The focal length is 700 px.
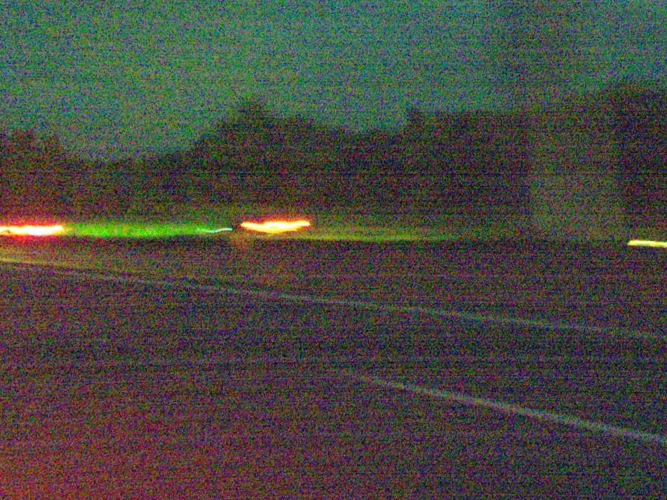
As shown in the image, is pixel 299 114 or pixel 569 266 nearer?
pixel 569 266

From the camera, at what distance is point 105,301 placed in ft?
46.8

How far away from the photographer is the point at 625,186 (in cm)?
3582

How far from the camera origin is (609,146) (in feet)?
123

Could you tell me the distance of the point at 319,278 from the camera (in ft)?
49.4

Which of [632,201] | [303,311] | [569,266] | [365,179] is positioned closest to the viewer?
[569,266]

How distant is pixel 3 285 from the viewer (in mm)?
19286

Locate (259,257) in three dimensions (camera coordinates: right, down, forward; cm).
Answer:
(-168, 14, 1696)

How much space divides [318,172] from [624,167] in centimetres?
2650

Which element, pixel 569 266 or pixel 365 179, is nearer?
pixel 569 266

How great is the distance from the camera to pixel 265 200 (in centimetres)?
6253

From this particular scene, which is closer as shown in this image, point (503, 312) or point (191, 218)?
point (503, 312)

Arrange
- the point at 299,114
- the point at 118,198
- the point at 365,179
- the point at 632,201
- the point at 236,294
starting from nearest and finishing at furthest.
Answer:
1. the point at 236,294
2. the point at 632,201
3. the point at 365,179
4. the point at 299,114
5. the point at 118,198

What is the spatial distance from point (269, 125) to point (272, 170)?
14.2 feet

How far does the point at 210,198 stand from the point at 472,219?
3370 cm

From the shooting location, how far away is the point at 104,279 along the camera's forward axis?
20227mm

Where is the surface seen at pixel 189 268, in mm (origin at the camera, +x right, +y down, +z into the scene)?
(-3672, 436, 19353)

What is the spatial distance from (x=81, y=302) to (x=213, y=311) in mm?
3403

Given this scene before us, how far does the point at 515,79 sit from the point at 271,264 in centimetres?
730

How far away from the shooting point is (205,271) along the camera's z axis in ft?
61.3

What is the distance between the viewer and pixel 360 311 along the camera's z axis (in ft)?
37.3

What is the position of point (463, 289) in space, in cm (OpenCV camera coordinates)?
(224, 66, 1188)

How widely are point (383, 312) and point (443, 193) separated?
3528cm
